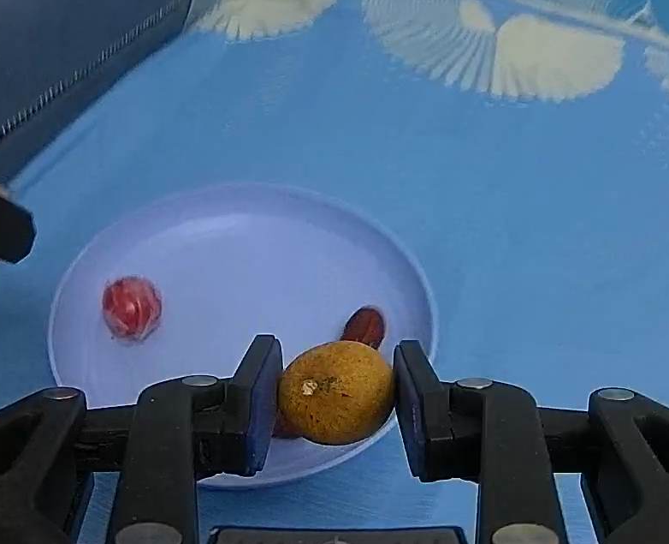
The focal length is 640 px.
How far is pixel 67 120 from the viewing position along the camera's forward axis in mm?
461

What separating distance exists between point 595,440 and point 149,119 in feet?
1.50

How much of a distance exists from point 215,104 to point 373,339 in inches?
10.66

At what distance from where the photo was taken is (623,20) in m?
0.58

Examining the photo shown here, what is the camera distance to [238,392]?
108 millimetres

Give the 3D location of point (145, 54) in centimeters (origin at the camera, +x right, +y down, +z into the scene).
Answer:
(-17.5, -19.6, 54.4)

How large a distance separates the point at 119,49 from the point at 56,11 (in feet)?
0.30

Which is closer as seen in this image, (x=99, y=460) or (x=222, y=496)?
(x=99, y=460)

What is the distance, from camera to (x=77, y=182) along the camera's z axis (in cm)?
41.9

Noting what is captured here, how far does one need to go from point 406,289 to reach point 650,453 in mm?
272

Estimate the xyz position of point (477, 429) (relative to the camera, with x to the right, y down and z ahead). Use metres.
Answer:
(0.023, 0.025, 0.098)

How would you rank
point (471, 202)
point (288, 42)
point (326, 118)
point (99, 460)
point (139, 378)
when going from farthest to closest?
point (288, 42)
point (326, 118)
point (471, 202)
point (139, 378)
point (99, 460)

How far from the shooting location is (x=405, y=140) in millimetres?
479

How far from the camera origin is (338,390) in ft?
0.42

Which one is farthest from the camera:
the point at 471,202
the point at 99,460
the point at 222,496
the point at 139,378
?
the point at 471,202

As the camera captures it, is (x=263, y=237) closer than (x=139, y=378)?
No

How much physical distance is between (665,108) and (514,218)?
23.5 centimetres

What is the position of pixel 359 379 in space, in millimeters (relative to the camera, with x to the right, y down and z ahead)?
(5, 22, 129)

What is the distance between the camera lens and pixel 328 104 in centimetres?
50.9

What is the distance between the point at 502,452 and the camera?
0.08 metres

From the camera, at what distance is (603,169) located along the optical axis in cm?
45.9

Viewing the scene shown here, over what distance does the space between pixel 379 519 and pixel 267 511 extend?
49 mm

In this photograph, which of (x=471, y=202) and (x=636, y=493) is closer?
(x=636, y=493)
